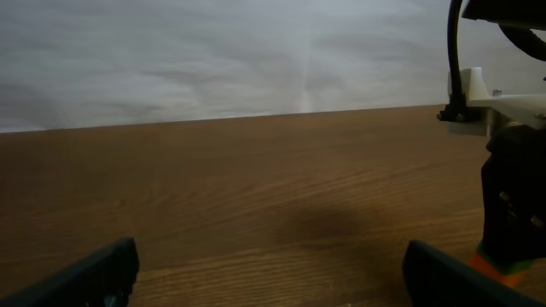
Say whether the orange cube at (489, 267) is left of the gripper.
No
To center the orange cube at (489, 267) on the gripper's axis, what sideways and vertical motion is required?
Move the gripper 17.7 centimetres to the right and 10.9 centimetres down.
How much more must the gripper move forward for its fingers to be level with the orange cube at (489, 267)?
10.1 centimetres or so.
